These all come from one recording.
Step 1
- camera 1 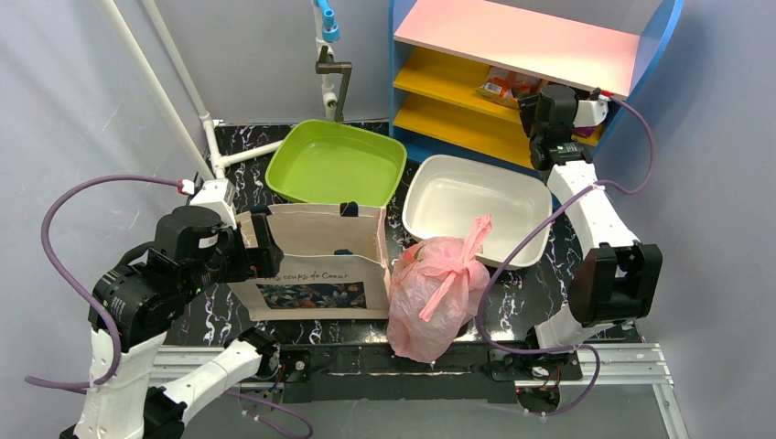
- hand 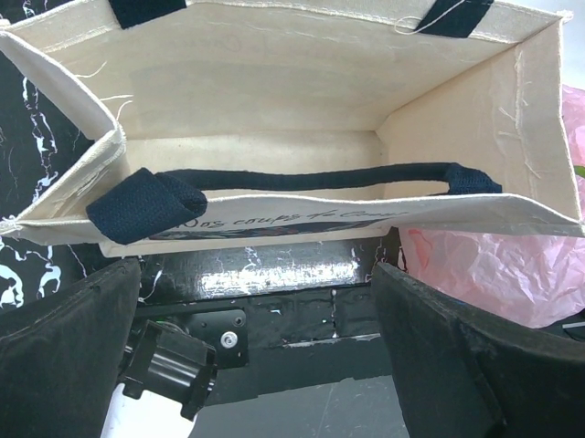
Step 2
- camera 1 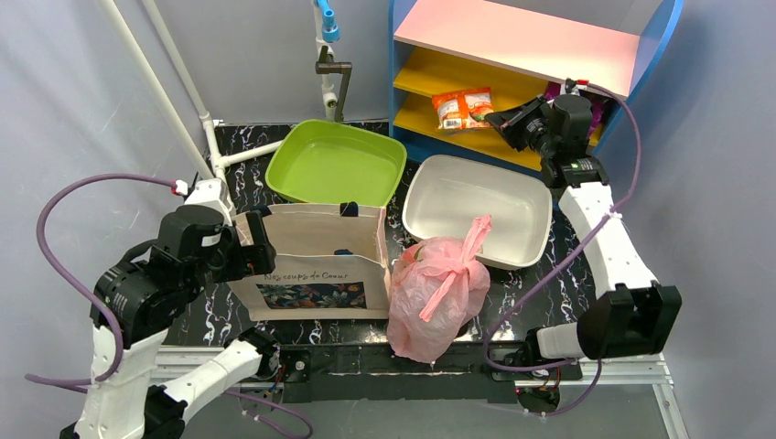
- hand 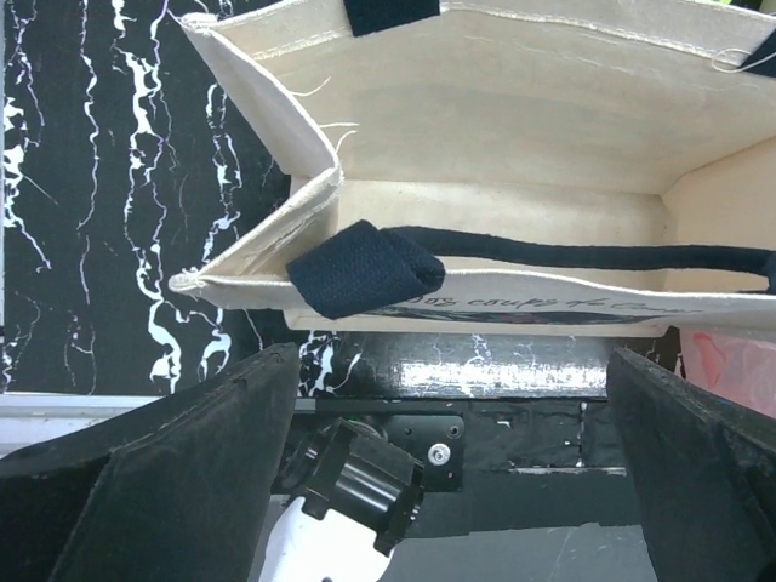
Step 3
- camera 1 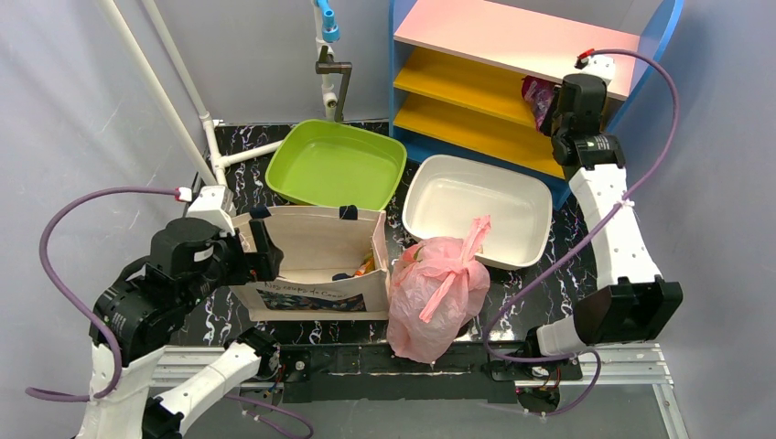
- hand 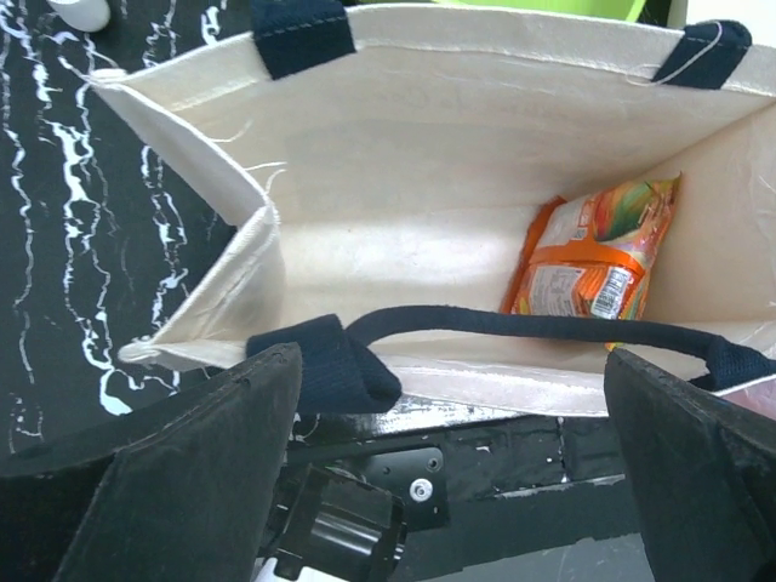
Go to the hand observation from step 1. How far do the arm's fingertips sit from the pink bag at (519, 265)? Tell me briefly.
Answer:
Around 0.290 m to the pink bag at (519, 265).
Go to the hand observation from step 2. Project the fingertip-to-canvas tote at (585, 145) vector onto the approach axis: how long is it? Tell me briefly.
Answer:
0.243 m more.
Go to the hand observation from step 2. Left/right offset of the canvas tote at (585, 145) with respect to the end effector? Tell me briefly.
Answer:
Best guess: 0.093 m to the right.
